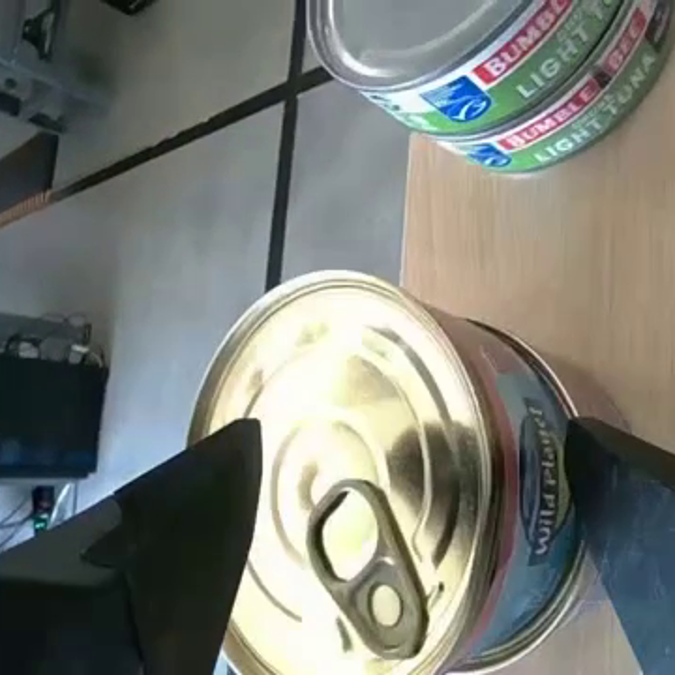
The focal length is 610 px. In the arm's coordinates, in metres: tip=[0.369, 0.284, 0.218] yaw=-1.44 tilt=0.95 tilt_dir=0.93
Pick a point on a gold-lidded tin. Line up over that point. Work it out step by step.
Gold-lidded tin: pixel (381, 507)
Going straight down, the gripper lands at: (422, 449)
Offset right in the picture ≈ -0.004 m
Offset up in the picture ≈ -0.011 m
Picture right, in the arm's axes = (cos(yaw), sin(yaw)) = (cos(-1.44), sin(-1.44)) = (0.130, -0.991)
Picture up, in the arm's axes = (-sin(yaw), cos(yaw)) = (0.991, 0.130)
Move = offset right × picture right + offset up × picture up = -0.004 × (0.130, -0.991) + (-0.011) × (0.991, 0.130) = (-0.011, 0.003) m
Goal = tip + move = (0.369, 0.284) + (-0.011, 0.003) = (0.358, 0.287) m
Distance to move = √((-0.011)² + 0.003²) = 0.011 m
Lined up already (within 0.02 m)? 0.011 < 0.02, so yes
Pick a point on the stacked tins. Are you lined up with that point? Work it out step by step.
Stacked tins: pixel (512, 68)
Going straight down, the gripper lands at: (422, 449)
Offset right in the picture ≈ 0.009 m
Offset up in the picture ≈ 0.090 m
Picture right, in the arm's axes = (cos(yaw), sin(yaw)) = (cos(-1.44), sin(-1.44)) = (0.130, -0.991)
Picture up, in the arm's axes = (-sin(yaw), cos(yaw)) = (0.991, 0.130)
Move = offset right × picture right + offset up × picture up = 0.009 × (0.130, -0.991) + 0.090 × (0.991, 0.130) = (0.090, 0.003) m
Goal = tip + move = (0.369, 0.284) + (0.090, 0.003) = (0.459, 0.287) m
Distance to move = √(0.090² + 0.003²) = 0.090 m
Lined up (within 0.02 m)? 0.090 ≥ 0.02, so no
